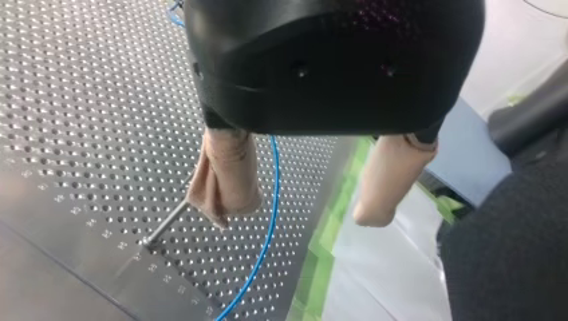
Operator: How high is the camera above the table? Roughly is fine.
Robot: 41 centimeters
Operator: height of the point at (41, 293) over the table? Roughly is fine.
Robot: 0 centimeters
